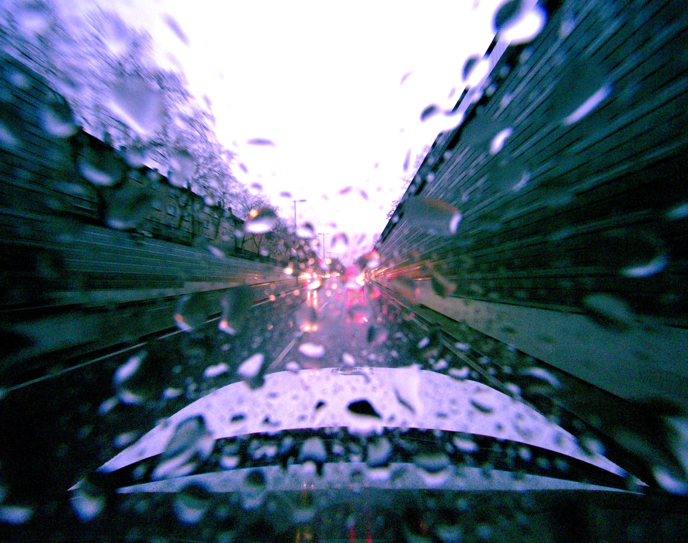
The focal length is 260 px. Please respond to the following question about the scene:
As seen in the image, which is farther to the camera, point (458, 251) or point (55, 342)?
point (458, 251)

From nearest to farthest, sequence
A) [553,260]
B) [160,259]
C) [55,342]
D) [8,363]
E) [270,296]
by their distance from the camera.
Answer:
[553,260], [8,363], [55,342], [270,296], [160,259]

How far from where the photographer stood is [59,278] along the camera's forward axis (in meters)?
4.82

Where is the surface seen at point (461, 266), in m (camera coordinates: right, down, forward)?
(2.93, -0.08, 6.71)

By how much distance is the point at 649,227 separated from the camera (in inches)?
96.7

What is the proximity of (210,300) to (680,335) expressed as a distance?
92.6 feet

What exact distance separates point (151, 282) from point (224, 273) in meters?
10.2

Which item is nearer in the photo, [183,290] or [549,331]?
[549,331]

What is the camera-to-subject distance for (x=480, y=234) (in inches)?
221

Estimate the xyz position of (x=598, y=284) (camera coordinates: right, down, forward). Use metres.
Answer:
(2.88, 0.16, 2.97)

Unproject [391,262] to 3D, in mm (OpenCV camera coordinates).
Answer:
(3111, -567, 18814)

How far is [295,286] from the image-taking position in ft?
83.9

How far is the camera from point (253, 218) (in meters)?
47.0

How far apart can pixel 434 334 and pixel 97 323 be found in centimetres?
722

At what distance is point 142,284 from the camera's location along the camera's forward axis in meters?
17.0

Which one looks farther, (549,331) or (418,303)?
(418,303)

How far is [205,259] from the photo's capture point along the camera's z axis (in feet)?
80.5

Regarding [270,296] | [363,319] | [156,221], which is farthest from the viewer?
[156,221]

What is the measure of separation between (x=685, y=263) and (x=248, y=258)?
1421 inches

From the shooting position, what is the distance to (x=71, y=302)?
15.9ft

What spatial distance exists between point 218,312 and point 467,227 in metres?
8.59

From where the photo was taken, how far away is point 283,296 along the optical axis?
1687 centimetres

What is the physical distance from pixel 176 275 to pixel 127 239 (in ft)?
16.1
